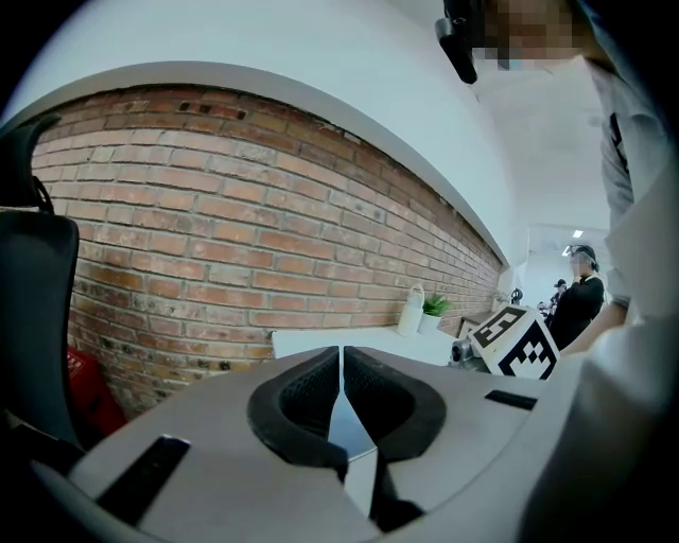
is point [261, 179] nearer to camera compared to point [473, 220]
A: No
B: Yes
B

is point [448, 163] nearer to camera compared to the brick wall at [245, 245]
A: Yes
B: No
B

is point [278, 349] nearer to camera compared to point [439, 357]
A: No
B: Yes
B

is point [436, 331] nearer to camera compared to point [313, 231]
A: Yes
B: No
B

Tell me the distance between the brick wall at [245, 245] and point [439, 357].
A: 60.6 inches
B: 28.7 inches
B

